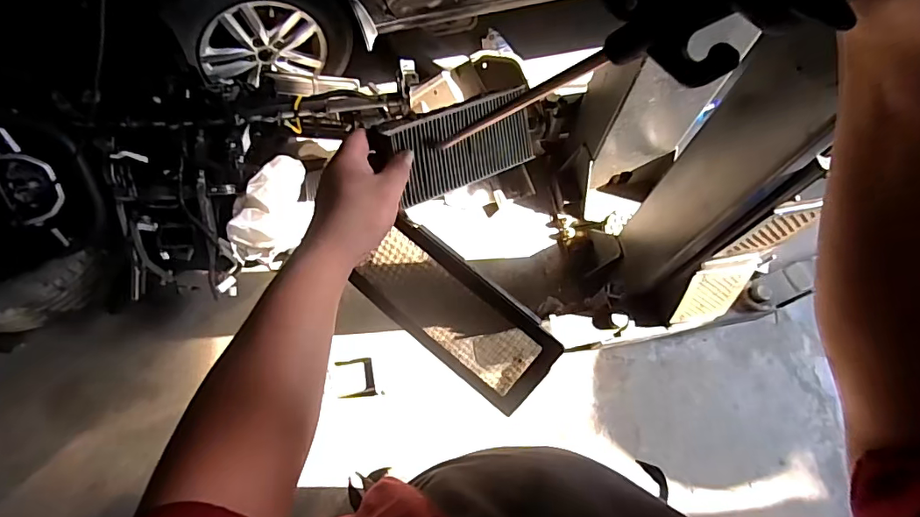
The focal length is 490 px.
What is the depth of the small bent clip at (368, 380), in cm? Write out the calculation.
Endpoints: (339, 398), (379, 392)
True size ≈ 11.5 cm
Size in pixels = √((379 - 339)² + (398 - 392)²) = 40 px
Depth = focal length · true size / size in pixels = 490 · 11.5 / 40 = 140.9 cm
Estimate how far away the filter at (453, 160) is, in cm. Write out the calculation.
Endpoints: (372, 165), (528, 120)
True size ≈ 16.8 cm
Size in pixels = √((528 - 372)² + (165 - 120)²) = 162 px
Depth = focal length · true size / size in pixels = 490 · 16.8 / 162 = 50.8 cm
